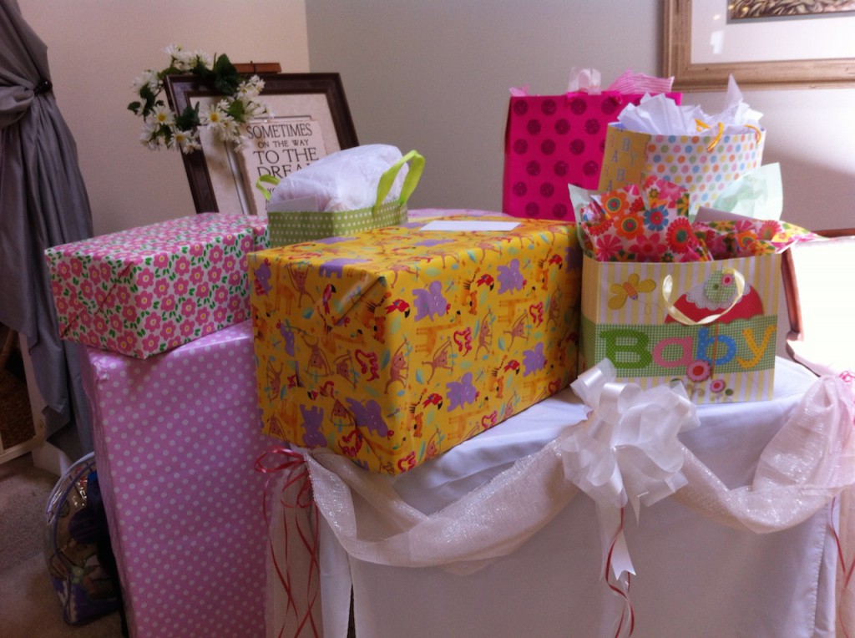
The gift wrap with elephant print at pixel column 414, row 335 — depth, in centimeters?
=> About 148.0 centimeters
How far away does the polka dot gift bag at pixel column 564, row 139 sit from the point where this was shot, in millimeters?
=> About 1914 millimeters
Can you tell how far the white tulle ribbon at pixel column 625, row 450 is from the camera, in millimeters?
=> About 1531 millimeters
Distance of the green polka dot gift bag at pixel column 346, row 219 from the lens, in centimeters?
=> About 172.4 centimeters
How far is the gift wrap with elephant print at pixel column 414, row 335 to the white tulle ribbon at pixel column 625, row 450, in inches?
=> About 12.3 inches
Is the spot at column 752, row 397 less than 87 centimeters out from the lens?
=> No
